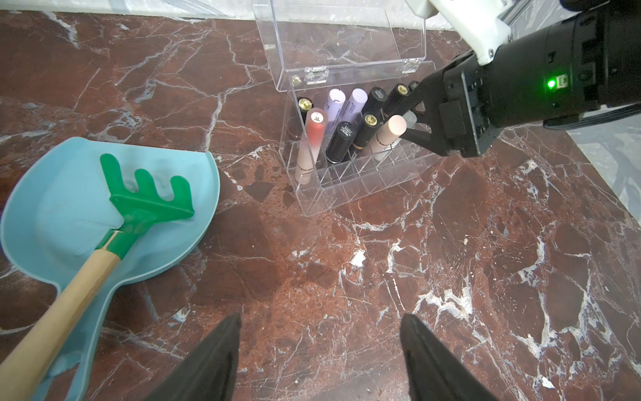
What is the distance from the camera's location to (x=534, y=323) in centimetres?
27.7

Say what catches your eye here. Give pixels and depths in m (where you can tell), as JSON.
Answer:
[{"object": "green toy rake", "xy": [149, 198], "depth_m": 0.201}, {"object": "light blue dustpan", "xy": [69, 215], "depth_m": 0.193}, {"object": "beige tube", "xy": [387, 137], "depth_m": 0.231}, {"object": "organizer", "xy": [347, 194]}]

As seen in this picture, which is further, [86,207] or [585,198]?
[585,198]

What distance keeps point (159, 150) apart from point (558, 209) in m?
0.586

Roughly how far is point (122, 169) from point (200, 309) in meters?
0.148

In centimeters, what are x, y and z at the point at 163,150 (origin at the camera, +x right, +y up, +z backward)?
(-16.3, 4.8, -23.5)

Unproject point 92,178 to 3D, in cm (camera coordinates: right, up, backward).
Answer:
(-21.1, 1.8, -20.9)

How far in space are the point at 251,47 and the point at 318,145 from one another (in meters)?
0.215

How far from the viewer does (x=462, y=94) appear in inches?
6.27

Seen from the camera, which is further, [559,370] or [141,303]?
[559,370]

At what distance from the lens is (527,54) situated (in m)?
0.147

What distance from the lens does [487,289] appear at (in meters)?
0.277

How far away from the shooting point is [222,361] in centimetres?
8.0

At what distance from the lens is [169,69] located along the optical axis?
0.279 m

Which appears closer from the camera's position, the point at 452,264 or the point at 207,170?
the point at 207,170

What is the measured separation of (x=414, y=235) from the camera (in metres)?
0.280

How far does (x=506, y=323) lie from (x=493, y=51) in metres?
0.278

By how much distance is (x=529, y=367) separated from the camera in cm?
25.3
